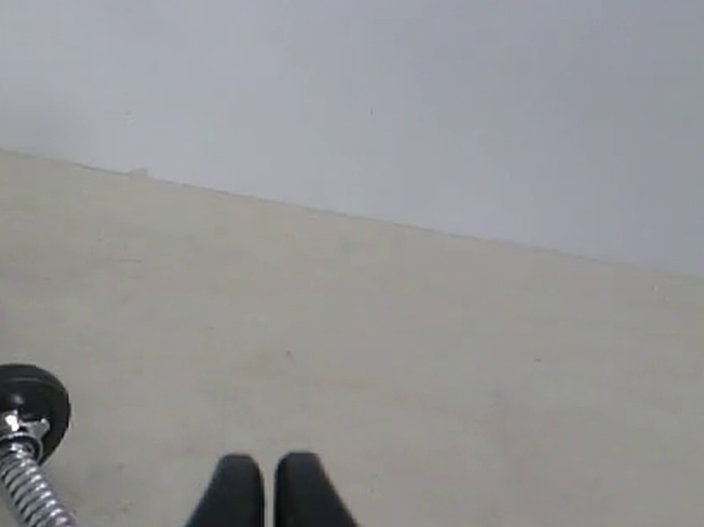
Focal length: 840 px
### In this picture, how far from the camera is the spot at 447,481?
22.2 inches.

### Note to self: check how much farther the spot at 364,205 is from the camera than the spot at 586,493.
9.1 inches.

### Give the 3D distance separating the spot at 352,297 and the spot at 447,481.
7.9 inches.

